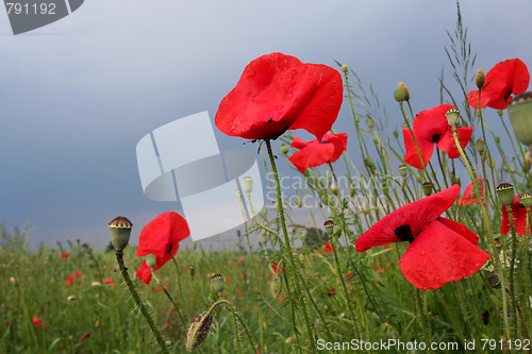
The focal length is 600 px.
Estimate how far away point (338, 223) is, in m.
0.433
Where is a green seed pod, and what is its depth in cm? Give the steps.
Location: (198, 331)
Endpoints: (187, 350), (208, 313)
Span in pixels = sqrt((208 - 187)**2 + (350 - 313)**2) = 43 px
Actual span ~ 2.3 cm
Depth = focal length * actual span / span in pixels = 600 * 2.3 / 43 = 32.1 cm
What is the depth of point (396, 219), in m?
0.339
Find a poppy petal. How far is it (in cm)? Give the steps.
Location: (408, 219)
Endpoints: (355, 247), (459, 191)
Span in pixels = sqrt((459 - 355)**2 + (247 - 191)**2) = 118 px
Actual span ~ 6.6 cm
Depth = focal length * actual span / span in pixels = 600 * 6.6 / 118 = 33.6 cm
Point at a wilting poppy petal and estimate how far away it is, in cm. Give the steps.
Location: (281, 99)
Endpoints: (216, 113), (343, 87)
Span in pixels = sqrt((343 - 216)**2 + (113 - 87)**2) = 130 px
Actual span ~ 7.3 cm
Depth = focal length * actual span / span in pixels = 600 * 7.3 / 130 = 33.7 cm
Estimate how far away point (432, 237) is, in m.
0.338
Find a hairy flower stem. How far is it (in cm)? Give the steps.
Location: (486, 229)
Endpoints: (454, 127), (510, 337)
Span in pixels = sqrt((510 - 454)**2 + (337 - 127)**2) = 217 px
Actual span ~ 12.3 cm
Depth = focal length * actual span / span in pixels = 600 * 12.3 / 217 = 34.0 cm
